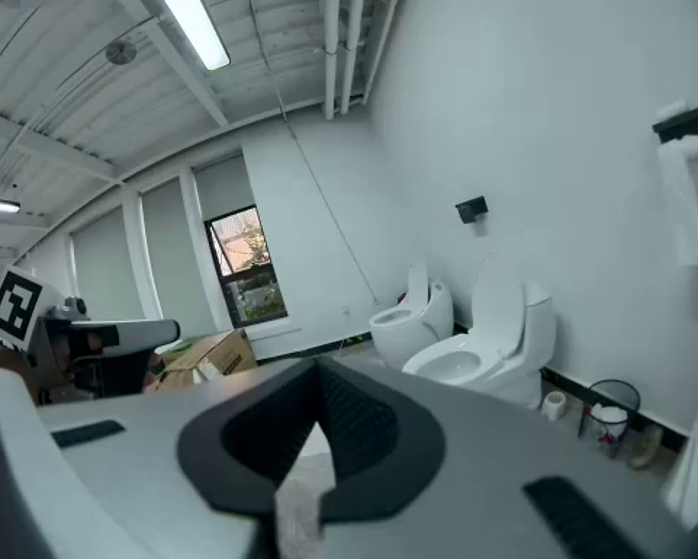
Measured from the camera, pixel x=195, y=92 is 115.0 centimeters away.
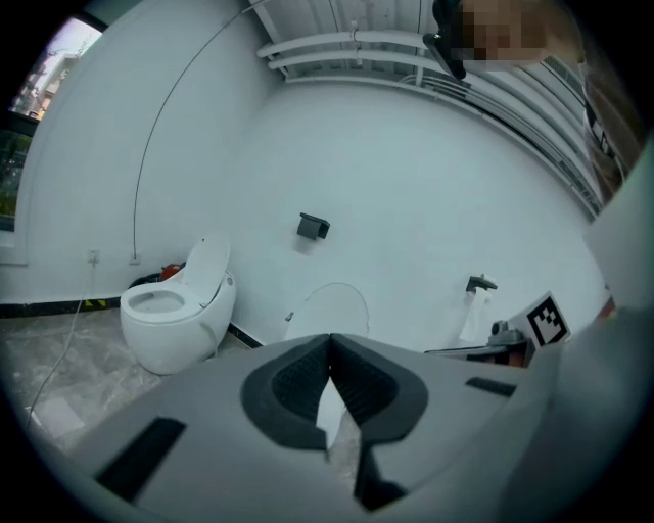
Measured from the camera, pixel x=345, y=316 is 63.9 centimeters away.
